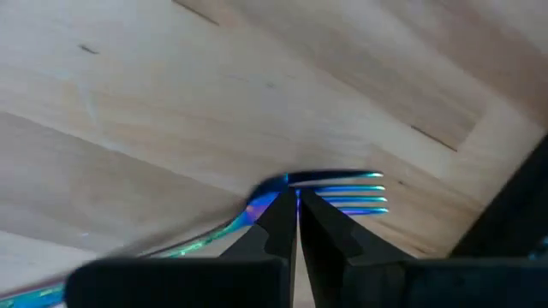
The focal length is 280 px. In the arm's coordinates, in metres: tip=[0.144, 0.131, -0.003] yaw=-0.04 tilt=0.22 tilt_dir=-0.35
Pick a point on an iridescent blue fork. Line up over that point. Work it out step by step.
Iridescent blue fork: at (343, 196)
Spot straight below the gripper: (292, 185)
Gap right in the picture ≈ 0.024 m
Gap up in the picture ≈ -0.008 m
Picture right, in the arm's axes = (cos(yaw), sin(yaw)) = (cos(-0.04), sin(-0.04)) = (0.999, -0.040)
Picture up, in the arm's axes = (-sin(yaw), cos(yaw)) = (0.040, 0.999)
Move = gap right × picture right + gap up × picture up = 0.024 × (0.999, -0.040) + (-0.008) × (0.040, 0.999) = (0.024, -0.009) m
Target = tip + move = (0.144, 0.131) + (0.024, -0.009) = (0.168, 0.122) m
Distance to move = √(0.024² + (-0.009)²) = 0.026 m
Lined up already (within 0.02 m)? 0.026 ≥ 0.02, so no
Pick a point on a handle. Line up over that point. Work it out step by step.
Handle: at (193, 246)
Spot straight below the gripper: (292, 185)
Gap right in the picture ≈ -0.044 m
Gap up in the picture ≈ -0.024 m
Picture right, in the arm's axes = (cos(yaw), sin(yaw)) = (cos(-0.04), sin(-0.04)) = (0.999, -0.040)
Picture up, in the arm's axes = (-sin(yaw), cos(yaw)) = (0.040, 0.999)
Move = gap right × picture right + gap up × picture up = -0.044 × (0.999, -0.040) + (-0.024) × (0.040, 0.999) = (-0.045, -0.022) m
Target = tip + move = (0.144, 0.131) + (-0.045, -0.022) = (0.099, 0.109) m
Distance to move = √((-0.045)² + (-0.022)²) = 0.050 m
Lined up already (within 0.02 m)? 0.050 ≥ 0.02, so no
